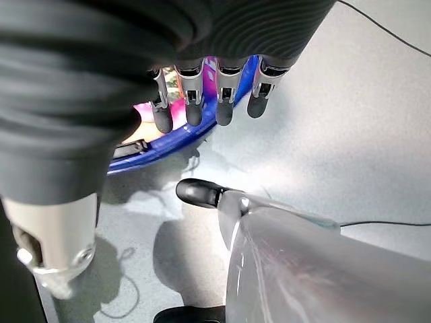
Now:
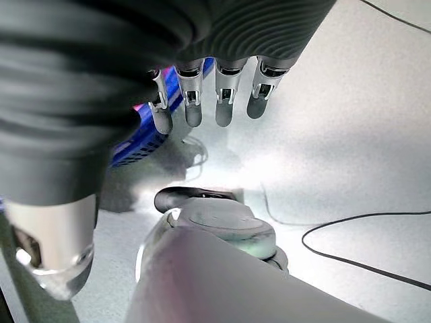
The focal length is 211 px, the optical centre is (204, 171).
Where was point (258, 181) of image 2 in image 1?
[270, 182]
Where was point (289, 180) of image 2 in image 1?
[299, 184]
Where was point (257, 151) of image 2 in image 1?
[272, 154]
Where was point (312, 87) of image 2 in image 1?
[327, 100]
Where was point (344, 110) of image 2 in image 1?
[354, 124]
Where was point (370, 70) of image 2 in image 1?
[381, 90]
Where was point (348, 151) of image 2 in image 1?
[355, 162]
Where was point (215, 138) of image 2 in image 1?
[235, 140]
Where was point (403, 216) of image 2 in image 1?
[401, 226]
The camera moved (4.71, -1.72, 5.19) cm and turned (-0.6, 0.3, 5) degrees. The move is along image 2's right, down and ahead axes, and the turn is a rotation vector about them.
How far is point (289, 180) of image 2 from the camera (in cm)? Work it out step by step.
Same point in image 1: (299, 184)
Lens distortion: small
Corrected for the turn = (299, 184) rotated by (0.6, -0.3, -5) degrees = (298, 174)
Parallax in x = 298 − 289 = 9 px, too small to triangulate
Depth ≈ 57.0 cm
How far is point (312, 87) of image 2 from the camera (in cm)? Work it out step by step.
Same point in image 1: (327, 100)
Lens distortion: small
Corrected for the turn = (327, 100) rotated by (0.6, -0.3, -5) degrees = (319, 87)
Parallax in x = 319 − 312 = 7 px, too small to triangulate
Depth ≈ 58.4 cm
